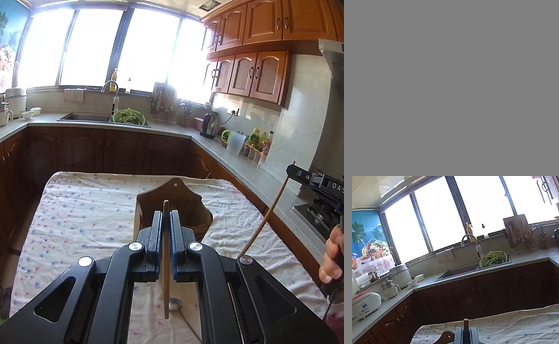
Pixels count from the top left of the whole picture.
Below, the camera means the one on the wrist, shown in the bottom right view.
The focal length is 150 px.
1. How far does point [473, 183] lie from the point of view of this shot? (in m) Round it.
1.83 m.
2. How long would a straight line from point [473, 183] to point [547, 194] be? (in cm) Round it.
98 cm.
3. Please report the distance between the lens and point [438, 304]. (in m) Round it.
1.48 m.
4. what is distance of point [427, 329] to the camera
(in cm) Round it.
65 cm.
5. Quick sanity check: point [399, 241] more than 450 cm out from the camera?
Nope.
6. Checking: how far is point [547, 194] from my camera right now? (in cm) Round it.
122 cm.
